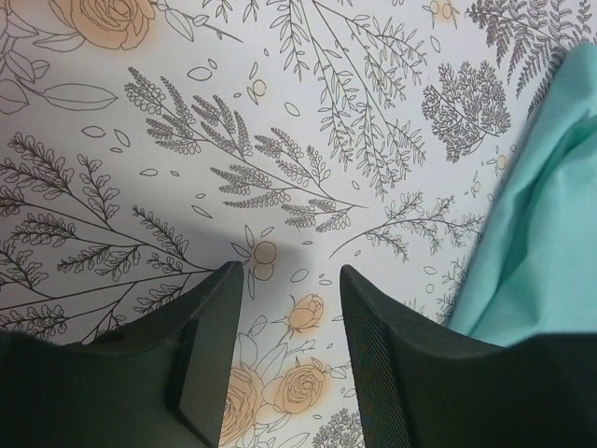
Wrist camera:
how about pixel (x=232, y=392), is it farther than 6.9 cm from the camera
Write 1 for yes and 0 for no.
1
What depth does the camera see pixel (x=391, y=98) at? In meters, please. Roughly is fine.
It's roughly 0.18 m from the lens.
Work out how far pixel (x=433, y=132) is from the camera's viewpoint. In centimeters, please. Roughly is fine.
The depth is 19 cm.
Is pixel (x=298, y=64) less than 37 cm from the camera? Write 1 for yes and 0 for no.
1
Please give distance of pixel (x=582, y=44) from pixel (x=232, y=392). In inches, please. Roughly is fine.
Straight line: 11 in.
